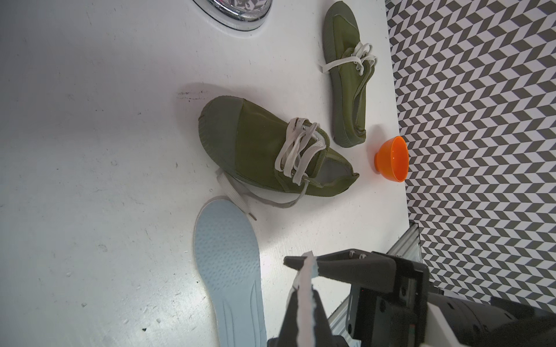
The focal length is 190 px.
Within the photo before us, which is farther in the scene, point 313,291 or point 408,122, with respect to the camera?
point 408,122

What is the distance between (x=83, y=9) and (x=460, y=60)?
0.74 metres

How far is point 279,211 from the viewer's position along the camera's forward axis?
0.32m

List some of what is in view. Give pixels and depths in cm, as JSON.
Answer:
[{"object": "pale blue insole", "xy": [306, 288], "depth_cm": 8.9}, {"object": "olive shoe", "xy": [264, 151], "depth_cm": 23.4}]

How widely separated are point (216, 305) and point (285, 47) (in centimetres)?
39.2

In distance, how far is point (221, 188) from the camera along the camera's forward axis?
0.26 meters

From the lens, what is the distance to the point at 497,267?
574 mm

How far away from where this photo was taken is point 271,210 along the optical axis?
307mm

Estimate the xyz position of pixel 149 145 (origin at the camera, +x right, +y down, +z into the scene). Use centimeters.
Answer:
(-15.6, -3.8, 21.5)

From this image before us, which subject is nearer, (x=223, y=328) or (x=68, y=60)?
(x=68, y=60)

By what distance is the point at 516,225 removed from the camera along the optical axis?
524 mm

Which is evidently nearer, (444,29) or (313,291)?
(313,291)

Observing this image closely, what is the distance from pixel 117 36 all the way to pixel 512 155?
0.80m

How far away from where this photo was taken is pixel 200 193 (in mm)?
247

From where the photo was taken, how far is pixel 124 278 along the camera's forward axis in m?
0.20

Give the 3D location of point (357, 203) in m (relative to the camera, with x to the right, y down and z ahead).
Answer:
(0.163, 0.048, 0.473)

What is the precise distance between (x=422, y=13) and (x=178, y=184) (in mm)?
747

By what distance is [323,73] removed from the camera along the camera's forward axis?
0.41 m
